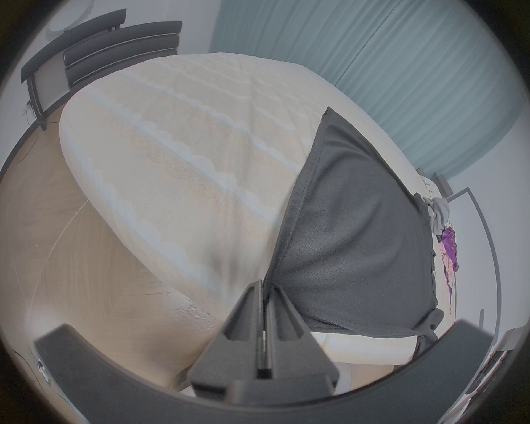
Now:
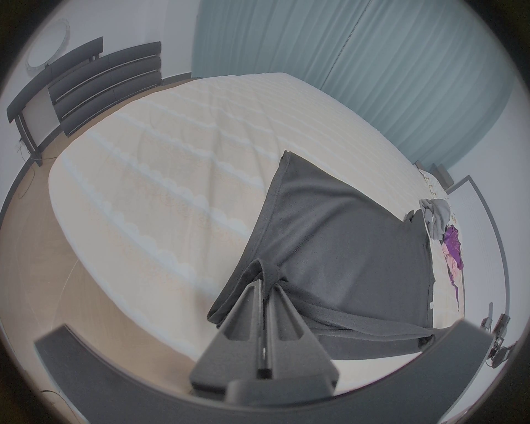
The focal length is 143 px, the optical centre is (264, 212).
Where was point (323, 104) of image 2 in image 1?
[339, 97]
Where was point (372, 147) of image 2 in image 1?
[381, 141]
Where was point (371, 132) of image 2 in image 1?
[380, 130]
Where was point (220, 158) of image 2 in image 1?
[257, 105]
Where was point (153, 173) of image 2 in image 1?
[191, 101]
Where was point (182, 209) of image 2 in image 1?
[222, 130]
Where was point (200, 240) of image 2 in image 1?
[241, 159]
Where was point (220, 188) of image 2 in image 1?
[260, 125]
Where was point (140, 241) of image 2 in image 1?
[170, 149]
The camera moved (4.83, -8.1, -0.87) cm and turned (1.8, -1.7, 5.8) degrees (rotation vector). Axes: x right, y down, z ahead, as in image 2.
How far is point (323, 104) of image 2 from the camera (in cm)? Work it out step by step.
Same point in image 1: (339, 97)
Lens distortion: too large to triangulate
Depth by eye ≈ 61.1 cm
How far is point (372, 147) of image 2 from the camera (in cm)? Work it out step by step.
Same point in image 1: (381, 141)
Lens distortion: too large to triangulate
Depth by eye ≈ 52.6 cm
